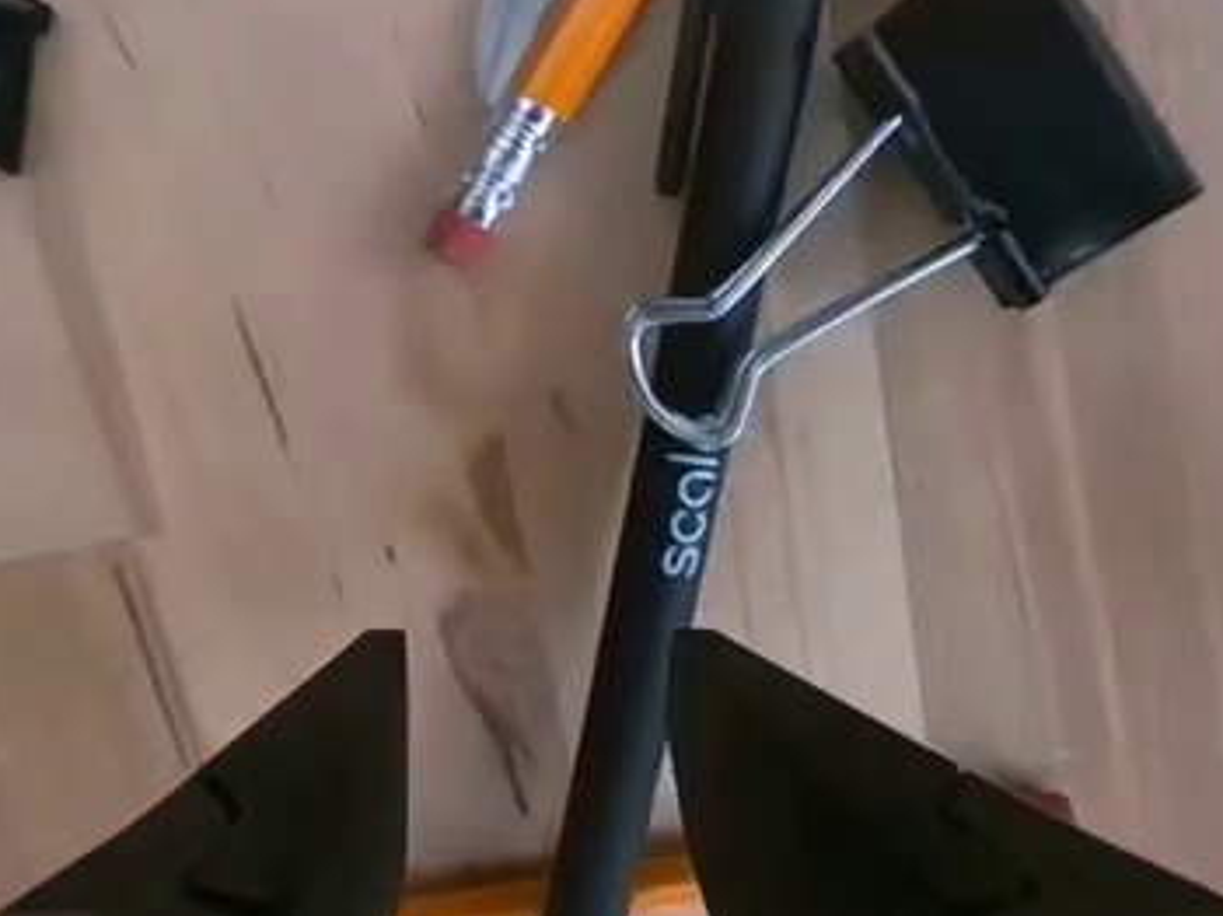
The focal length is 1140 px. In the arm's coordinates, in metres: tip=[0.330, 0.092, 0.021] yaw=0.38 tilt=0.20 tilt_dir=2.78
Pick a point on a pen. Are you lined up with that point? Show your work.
Pen: at (683, 512)
Spot straight below the gripper: (571, 578)
Error right in the image ≈ 0.013 m
Error up in the image ≈ 0.011 m
Image right, in the arm's axes = (cos(yaw), sin(yaw)) = (cos(0.38), sin(0.38)) = (0.929, 0.371)
Image up, in the arm's axes = (-sin(yaw), cos(yaw)) = (-0.371, 0.929)
Move = error right · image right + error up · image up = 0.013 · (0.929, 0.371) + 0.011 · (-0.371, 0.929) = (0.008, 0.015) m
New position = tip + move = (0.330, 0.092) + (0.008, 0.015) = (0.338, 0.107) m
Length of the move = √(0.008² + 0.015²) = 0.017 m
Lined up (within 0.02 m)? 0.017 < 0.02, so yes
